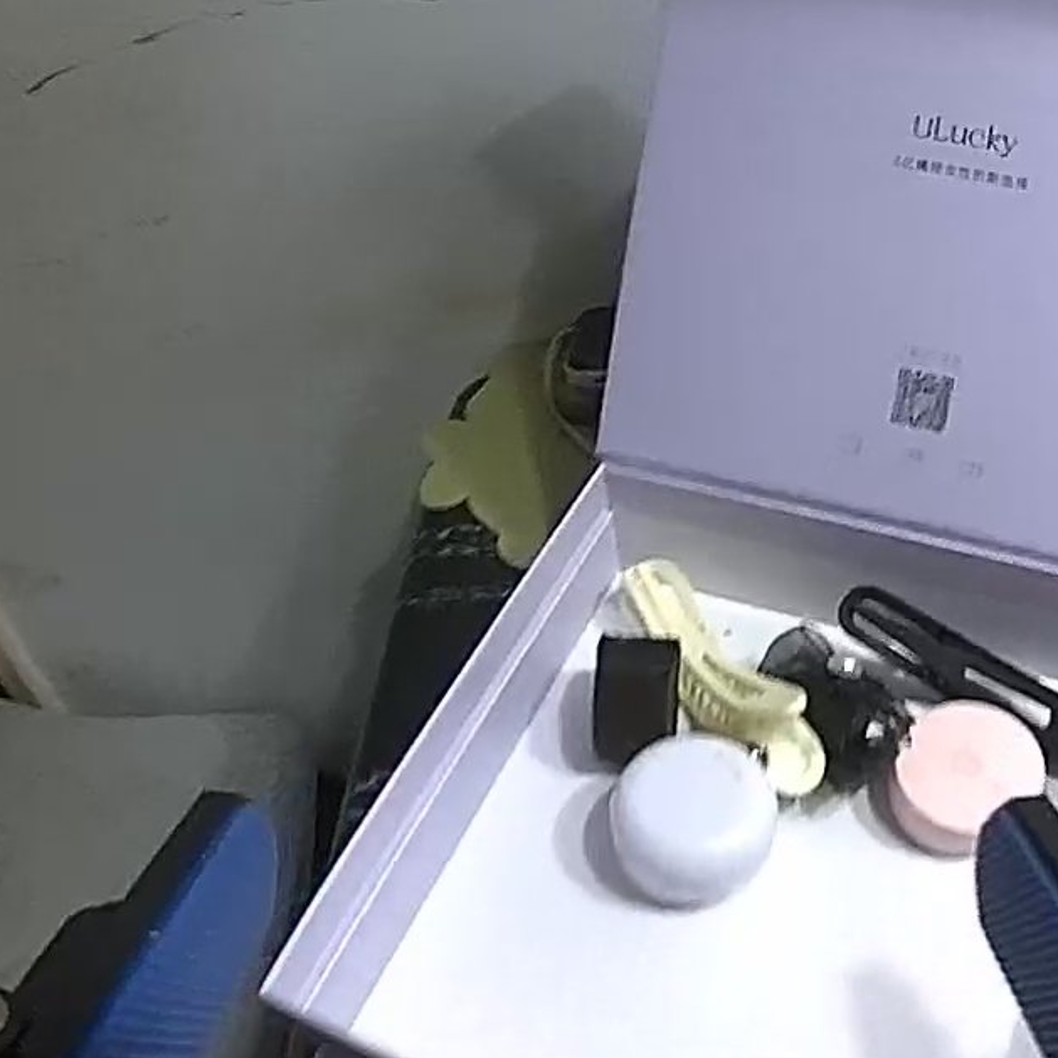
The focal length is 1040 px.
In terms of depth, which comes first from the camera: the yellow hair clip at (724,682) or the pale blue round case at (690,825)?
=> The pale blue round case
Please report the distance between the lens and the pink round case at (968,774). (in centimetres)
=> 31 centimetres
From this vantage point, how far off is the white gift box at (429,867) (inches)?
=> 12 inches
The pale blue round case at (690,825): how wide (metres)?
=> 0.05 metres
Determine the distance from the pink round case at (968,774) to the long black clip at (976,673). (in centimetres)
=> 5 centimetres
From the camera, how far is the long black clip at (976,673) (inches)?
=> 14 inches
